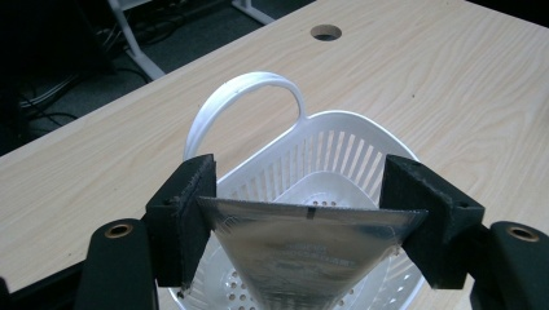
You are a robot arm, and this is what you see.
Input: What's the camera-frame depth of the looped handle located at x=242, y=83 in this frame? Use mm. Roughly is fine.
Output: about 137 mm
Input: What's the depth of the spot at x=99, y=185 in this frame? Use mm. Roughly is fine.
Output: about 290 mm
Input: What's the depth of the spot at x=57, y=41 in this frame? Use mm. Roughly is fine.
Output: about 1196 mm
